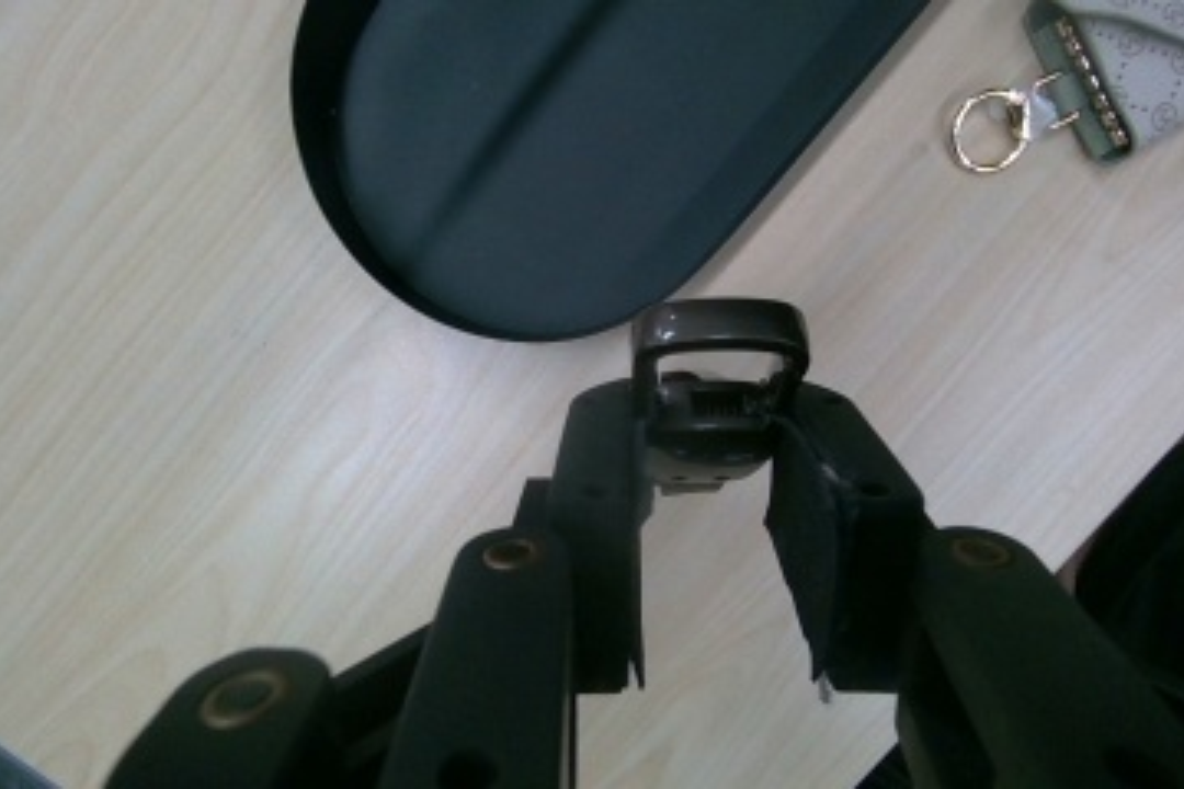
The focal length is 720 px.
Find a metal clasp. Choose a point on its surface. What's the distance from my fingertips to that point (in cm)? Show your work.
Where the fingertips would meet: pixel (699, 442), depth ≈ 11.4 cm
Metal clasp: pixel (1031, 116), depth ≈ 25.3 cm
Forward = object depth - fingertip depth = 25.3 - 11.4 = 13.9 cm
Right of the fingertips ≈ 13.0 cm
Down from the fingertips ≈ -10.7 cm
Total distance = √(forward² + right² + down²) = √(13.9² + 13.0² + (-10.7)²) = 21.8 cm
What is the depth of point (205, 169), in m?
0.26
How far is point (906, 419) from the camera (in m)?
0.27
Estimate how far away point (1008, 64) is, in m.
0.26
